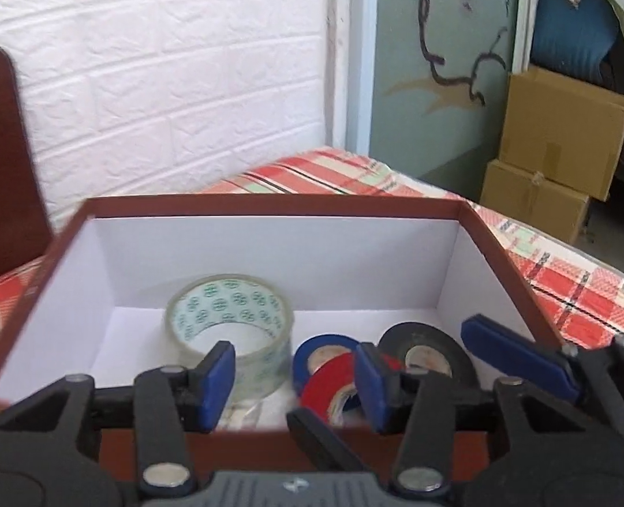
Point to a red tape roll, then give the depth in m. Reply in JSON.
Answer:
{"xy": [327, 385], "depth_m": 0.239}

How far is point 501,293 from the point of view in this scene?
0.804 ft

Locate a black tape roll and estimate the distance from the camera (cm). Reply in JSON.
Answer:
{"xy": [427, 350], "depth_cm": 27.2}

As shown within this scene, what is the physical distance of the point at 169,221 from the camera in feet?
0.946

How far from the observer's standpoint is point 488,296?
0.262 metres

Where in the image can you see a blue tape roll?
[318, 355]

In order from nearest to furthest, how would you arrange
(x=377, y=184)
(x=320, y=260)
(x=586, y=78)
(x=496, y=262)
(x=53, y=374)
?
1. (x=53, y=374)
2. (x=496, y=262)
3. (x=320, y=260)
4. (x=377, y=184)
5. (x=586, y=78)

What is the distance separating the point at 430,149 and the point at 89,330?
2.889ft

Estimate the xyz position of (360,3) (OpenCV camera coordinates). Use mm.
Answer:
(80, -393, 596)

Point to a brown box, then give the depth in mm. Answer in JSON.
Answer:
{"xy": [34, 278], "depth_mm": 205}

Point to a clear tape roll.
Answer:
(227, 315)

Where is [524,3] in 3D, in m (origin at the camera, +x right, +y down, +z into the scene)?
(0.687, -0.793, 1.083)

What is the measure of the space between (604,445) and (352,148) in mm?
704

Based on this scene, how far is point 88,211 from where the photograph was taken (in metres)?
0.271

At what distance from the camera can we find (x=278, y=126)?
0.626 meters

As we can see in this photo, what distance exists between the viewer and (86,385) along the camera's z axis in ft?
0.277

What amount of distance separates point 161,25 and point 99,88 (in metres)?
0.104

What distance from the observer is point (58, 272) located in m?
0.229

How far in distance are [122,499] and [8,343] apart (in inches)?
6.58

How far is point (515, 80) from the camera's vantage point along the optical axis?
103.7 cm

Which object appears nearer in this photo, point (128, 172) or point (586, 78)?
point (128, 172)

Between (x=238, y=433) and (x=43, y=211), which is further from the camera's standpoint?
(x=43, y=211)
